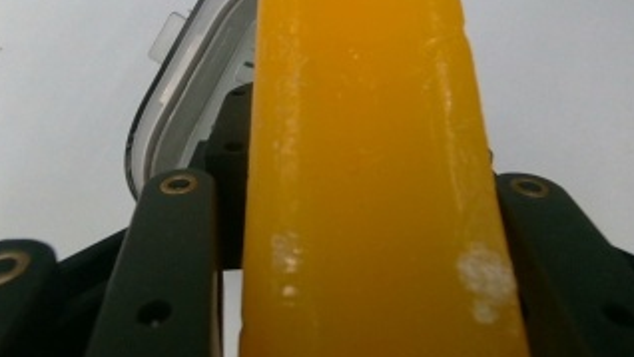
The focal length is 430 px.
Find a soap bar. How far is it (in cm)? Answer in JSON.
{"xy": [379, 282], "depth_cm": 6.3}
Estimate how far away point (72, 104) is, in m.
0.22
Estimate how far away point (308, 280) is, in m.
0.06
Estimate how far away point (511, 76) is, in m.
0.23
